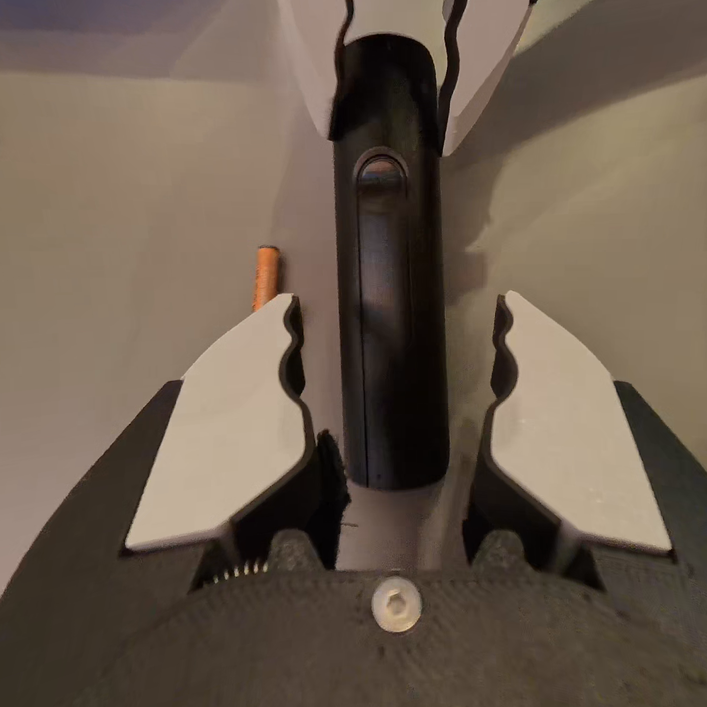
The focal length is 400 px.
Along the camera's viewing axis, point [610, 83] is 0.202 m out.
The z-distance from the camera to point [74, 141] is 0.245 m.
The image puts point [113, 65] at a depth of 0.256 m.
For point [223, 77] versus point [562, 206], closer to the camera is point [562, 206].
From the viewpoint of this photo, point [459, 161] is 0.205 m away.
The camera sees point [52, 174] at a depth of 0.241 m.
Point [52, 174] lies at a distance from point [223, 77] of about 0.111 m.
From point [562, 206] to point [113, 65] it is 0.282 m.
